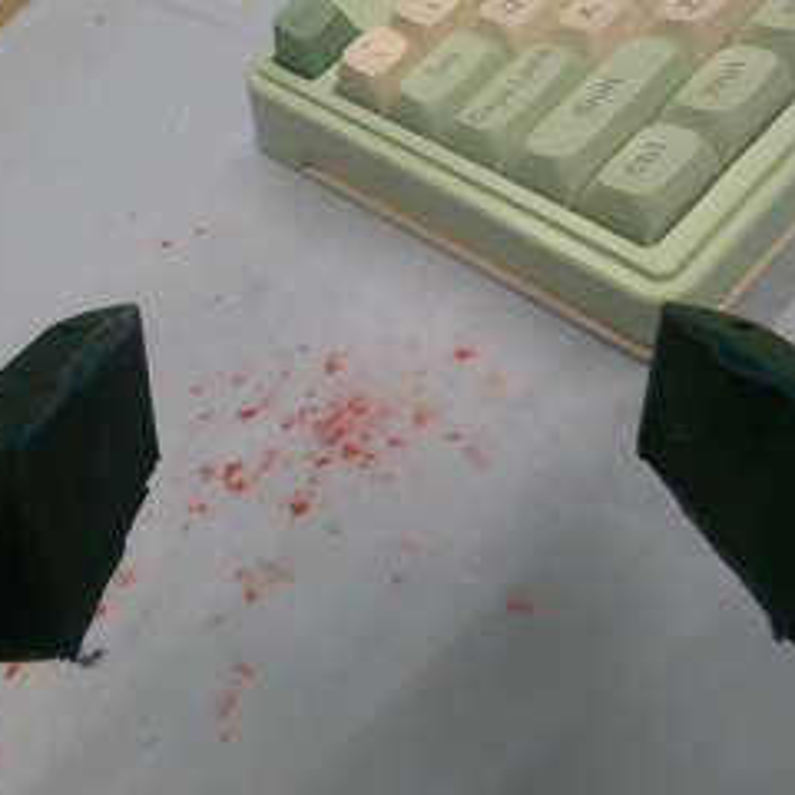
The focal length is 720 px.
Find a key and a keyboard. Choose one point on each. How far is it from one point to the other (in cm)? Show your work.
Key: pixel (660, 173), depth ≈ 13.2 cm
Keyboard: pixel (607, 140), depth ≈ 14.2 cm
Difference in the image plane ≈ 1.2 cm
Depth difference = 14.2 - 13.2 = 1.0 cm
Distance = sqrt(difference in the image plane^2 + depth difference^2) = sqrt(1.2^2 + 1.0^2) = 1.6 cm
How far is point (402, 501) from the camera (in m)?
0.150
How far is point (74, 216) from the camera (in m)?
0.250
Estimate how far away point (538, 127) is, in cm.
14.8
